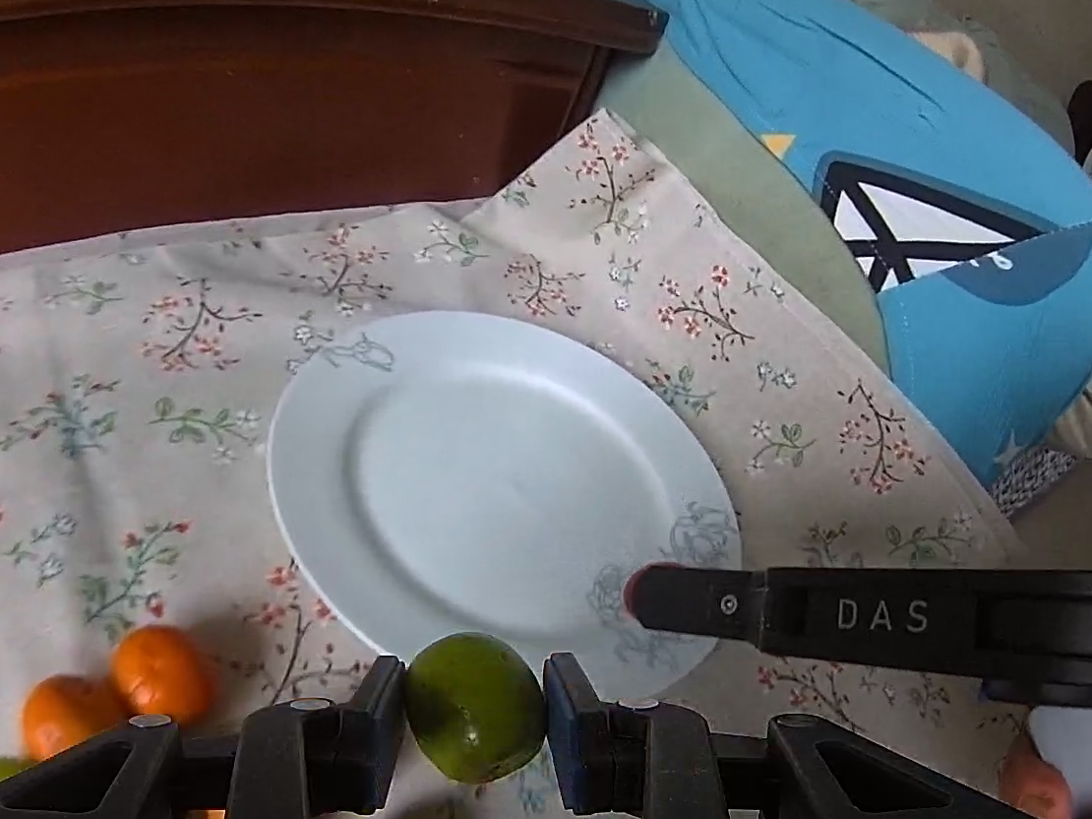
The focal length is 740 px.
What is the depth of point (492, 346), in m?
0.353
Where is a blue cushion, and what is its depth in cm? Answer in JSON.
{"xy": [923, 160], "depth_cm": 26.3}
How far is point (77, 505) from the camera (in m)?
0.241
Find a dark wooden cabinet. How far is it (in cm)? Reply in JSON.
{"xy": [165, 82], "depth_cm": 26.8}
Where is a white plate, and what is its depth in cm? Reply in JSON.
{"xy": [480, 446], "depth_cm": 31.8}
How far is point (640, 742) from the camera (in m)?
0.102
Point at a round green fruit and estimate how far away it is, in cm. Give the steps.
Pixel: (477, 707)
Edge pixels: (441, 638), (508, 774)
Apparent span = sqrt((508 - 441)**2 + (774 - 638)**2) = 152 px
Real span ~ 3.0 cm
Depth = focal length * real span / apparent span = 740 * 3.0 / 152 = 14.6 cm
